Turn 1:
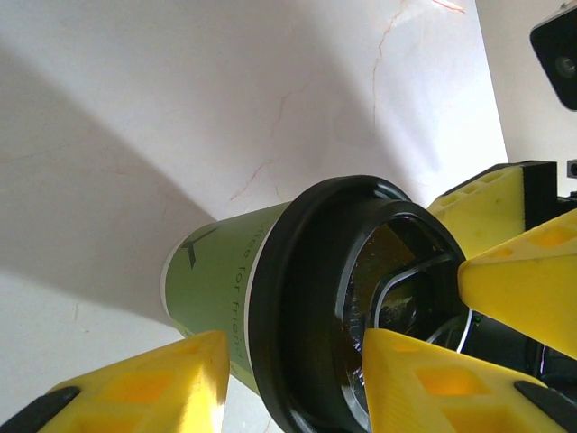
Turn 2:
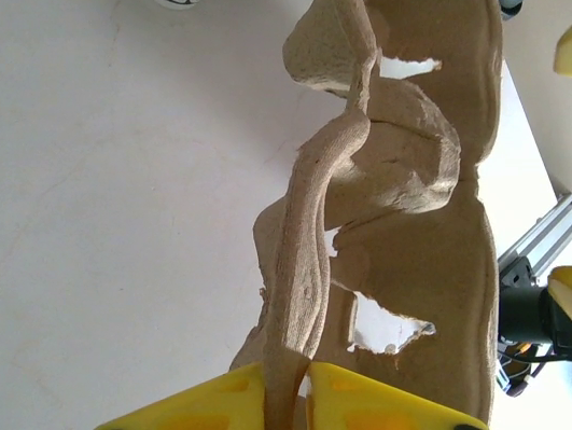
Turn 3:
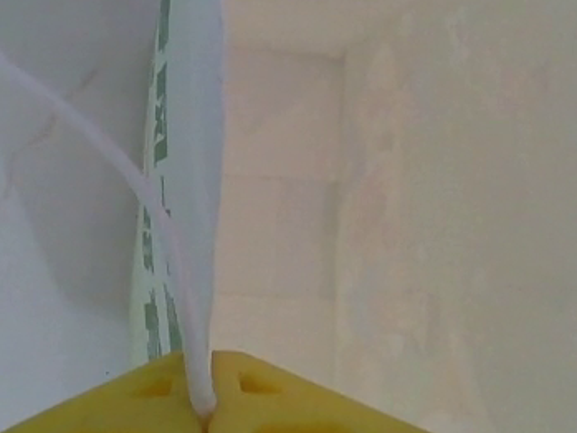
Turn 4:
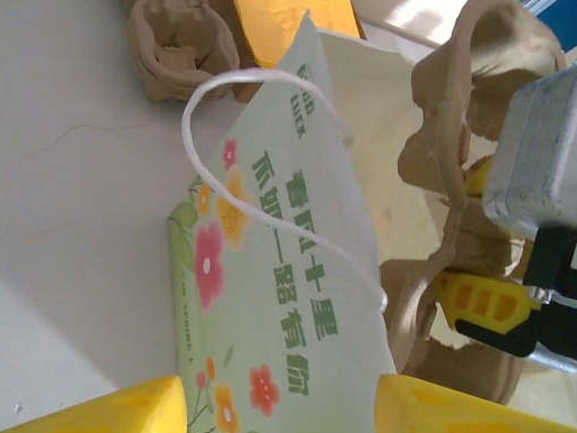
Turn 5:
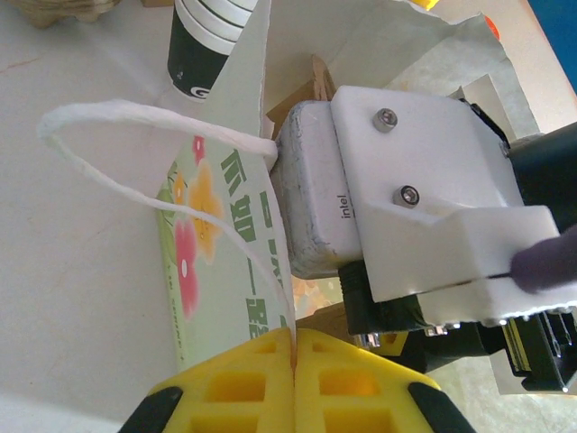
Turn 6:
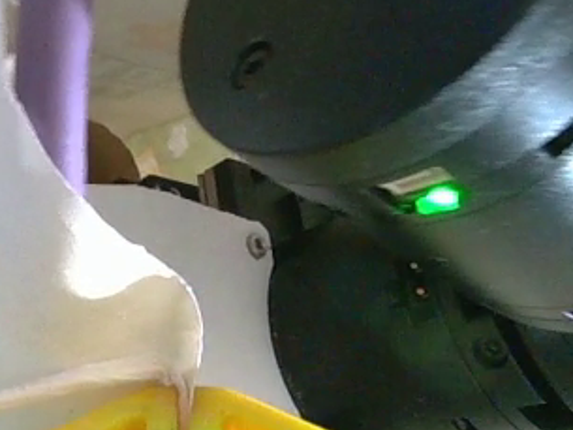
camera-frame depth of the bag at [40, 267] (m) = 0.09
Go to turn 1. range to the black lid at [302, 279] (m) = 0.09
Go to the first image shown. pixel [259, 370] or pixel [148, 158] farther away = pixel [148, 158]
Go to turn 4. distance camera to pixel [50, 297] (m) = 0.34
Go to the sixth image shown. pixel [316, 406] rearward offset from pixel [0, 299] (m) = 0.07
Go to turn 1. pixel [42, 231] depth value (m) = 0.15
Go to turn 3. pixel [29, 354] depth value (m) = 0.33
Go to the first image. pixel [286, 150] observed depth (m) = 0.24
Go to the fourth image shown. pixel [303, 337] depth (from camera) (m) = 0.22
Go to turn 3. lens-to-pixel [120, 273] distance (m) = 0.34
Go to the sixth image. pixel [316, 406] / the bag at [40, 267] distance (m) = 0.09
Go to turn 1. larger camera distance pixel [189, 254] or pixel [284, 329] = pixel [189, 254]
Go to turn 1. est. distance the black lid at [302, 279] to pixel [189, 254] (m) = 0.08
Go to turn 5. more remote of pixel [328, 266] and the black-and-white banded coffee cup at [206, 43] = black-and-white banded coffee cup at [206, 43]
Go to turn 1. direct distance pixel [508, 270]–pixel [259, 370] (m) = 0.08
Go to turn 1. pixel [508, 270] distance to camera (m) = 0.11
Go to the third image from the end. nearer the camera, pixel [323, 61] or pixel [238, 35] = pixel [323, 61]
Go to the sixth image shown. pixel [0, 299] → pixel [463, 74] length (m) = 0.06
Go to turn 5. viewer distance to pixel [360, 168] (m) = 0.08
